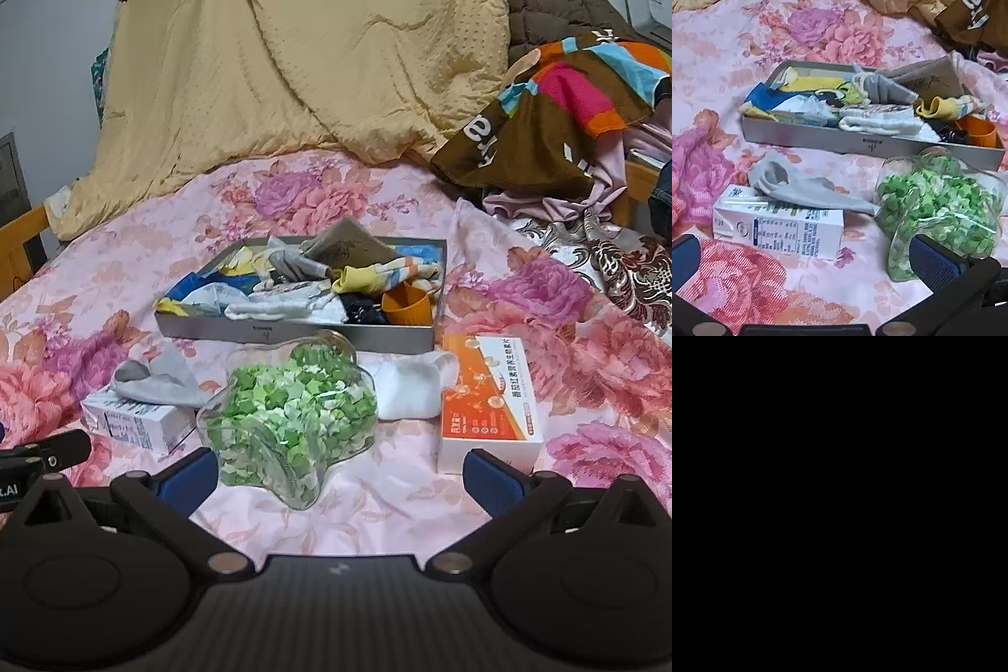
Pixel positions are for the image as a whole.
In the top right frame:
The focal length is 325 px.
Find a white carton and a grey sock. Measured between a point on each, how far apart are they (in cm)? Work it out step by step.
White carton: pixel (777, 227), depth ≈ 26.1 cm
Grey sock: pixel (801, 188), depth ≈ 28.0 cm
Offset in the image plane ≈ 3.6 cm
Depth offset = 28.0 - 26.1 = 1.9 cm
Distance = sqrt(offset in the image plane^2 + depth offset^2) = sqrt(3.6^2 + 1.9^2) = 4.1 cm
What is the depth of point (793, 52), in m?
0.646
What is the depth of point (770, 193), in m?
0.267
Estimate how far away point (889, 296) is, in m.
0.222
